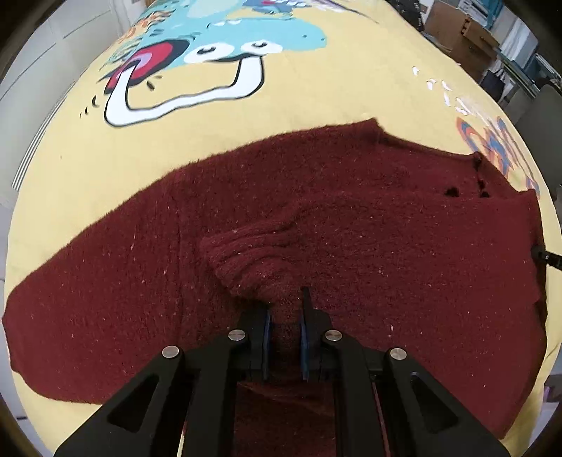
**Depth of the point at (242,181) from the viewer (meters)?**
0.135

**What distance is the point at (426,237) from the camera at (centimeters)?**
13.3

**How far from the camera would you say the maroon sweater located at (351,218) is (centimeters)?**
13.1

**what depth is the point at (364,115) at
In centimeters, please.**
20.8

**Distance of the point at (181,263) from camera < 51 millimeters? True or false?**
False

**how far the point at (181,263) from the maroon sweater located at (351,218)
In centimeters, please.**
10.7

